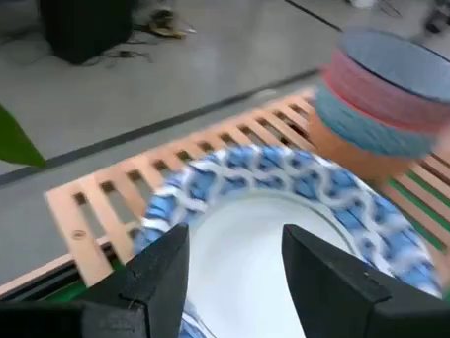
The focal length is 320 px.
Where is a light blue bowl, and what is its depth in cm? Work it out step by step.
Pixel: (388, 140)
Endpoints: (315, 102), (426, 154)
Span in pixels = √((426 − 315)² + (154 − 102)²) = 123 px
True span ≈ 10.2 cm
Depth = focal length × true span / span in pixels = 320 × 10.2 / 123 = 26.5 cm
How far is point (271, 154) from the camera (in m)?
0.268
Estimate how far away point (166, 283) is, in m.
0.070
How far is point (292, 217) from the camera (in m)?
0.266
